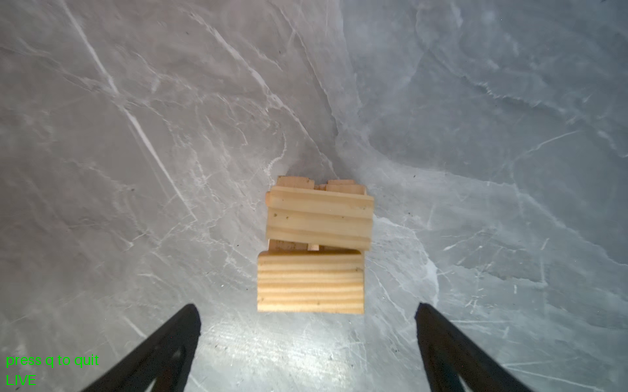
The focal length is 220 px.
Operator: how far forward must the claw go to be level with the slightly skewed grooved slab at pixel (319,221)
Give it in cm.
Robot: The fingertips would draw level with the slightly skewed grooved slab at pixel (319,221) after a forward move of 4 cm.
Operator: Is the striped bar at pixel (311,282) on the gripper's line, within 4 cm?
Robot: yes
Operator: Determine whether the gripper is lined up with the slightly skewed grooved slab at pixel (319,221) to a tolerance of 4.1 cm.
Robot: yes
